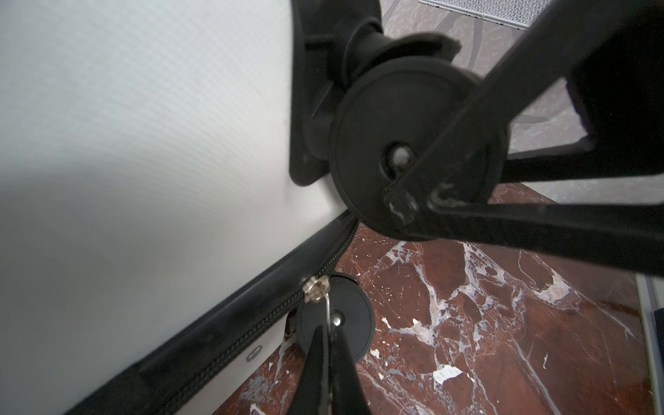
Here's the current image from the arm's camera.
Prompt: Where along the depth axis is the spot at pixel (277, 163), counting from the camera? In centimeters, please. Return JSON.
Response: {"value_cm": 7.4}

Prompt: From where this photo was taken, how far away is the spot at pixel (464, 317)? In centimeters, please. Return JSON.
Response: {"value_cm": 23.4}

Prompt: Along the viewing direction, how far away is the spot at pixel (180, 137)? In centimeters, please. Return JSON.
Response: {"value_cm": 5.0}

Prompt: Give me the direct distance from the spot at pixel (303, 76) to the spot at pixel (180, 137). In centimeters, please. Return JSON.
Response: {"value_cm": 3.8}

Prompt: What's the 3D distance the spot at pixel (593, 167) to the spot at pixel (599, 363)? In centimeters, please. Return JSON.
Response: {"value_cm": 26.2}

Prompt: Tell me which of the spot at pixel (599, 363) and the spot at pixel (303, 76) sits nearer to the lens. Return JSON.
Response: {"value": "spot at pixel (303, 76)"}

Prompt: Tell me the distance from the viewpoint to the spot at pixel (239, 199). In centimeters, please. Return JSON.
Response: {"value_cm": 6.9}

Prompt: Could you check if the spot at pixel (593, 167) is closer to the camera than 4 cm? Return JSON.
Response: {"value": false}

